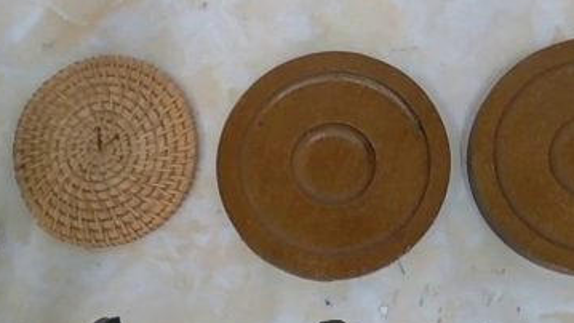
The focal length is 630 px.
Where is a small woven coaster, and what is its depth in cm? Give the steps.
Position in the image: (104, 138)
Edges: (105, 56), (105, 245)
Size in pixels = 245 - 56 = 189 px
Real size ≈ 9.8 cm
Distance from the camera = focal length * real size / size in pixels = 630 * 9.8 / 189 = 32.7 cm
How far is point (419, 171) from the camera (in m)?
0.289
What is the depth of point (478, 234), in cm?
29.1
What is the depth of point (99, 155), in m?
0.316
